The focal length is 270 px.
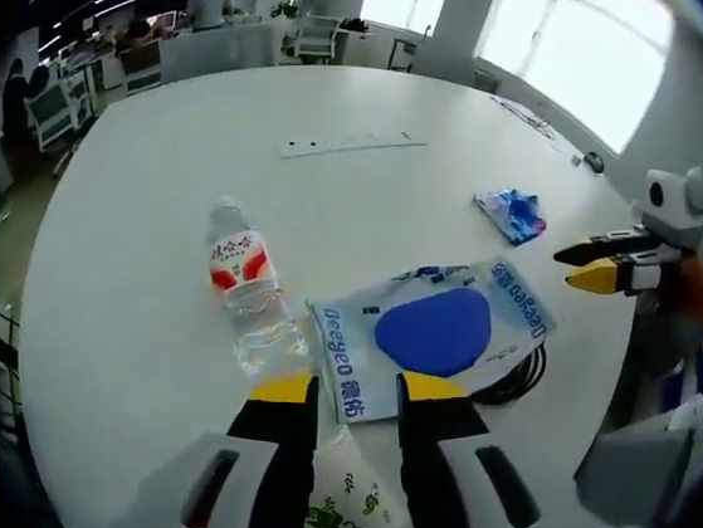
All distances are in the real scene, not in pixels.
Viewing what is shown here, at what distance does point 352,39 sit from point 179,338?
134.32 inches

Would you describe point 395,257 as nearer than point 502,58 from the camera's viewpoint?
Yes

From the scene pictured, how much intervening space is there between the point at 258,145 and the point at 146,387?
14.12 inches

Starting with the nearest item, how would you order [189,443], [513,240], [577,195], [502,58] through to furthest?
[189,443] → [513,240] → [577,195] → [502,58]

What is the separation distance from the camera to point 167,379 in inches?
6.46

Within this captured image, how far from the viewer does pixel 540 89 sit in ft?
5.038

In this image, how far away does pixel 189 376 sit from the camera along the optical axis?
0.171 meters

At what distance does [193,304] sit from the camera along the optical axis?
8.16 inches

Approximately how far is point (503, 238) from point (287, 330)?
0.330 meters

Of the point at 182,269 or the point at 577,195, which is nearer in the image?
the point at 182,269

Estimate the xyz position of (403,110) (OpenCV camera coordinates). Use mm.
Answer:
(127, -383, 572)

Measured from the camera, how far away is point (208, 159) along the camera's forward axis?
12.92 inches

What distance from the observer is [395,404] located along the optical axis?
0.580ft

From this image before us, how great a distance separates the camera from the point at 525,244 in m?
0.350

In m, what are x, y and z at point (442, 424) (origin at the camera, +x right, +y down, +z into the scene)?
(0.030, 0.053, 0.073)

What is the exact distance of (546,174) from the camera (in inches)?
22.90

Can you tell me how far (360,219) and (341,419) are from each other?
21.5 centimetres

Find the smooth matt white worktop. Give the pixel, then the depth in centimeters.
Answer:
(137, 263), 21.4 centimeters
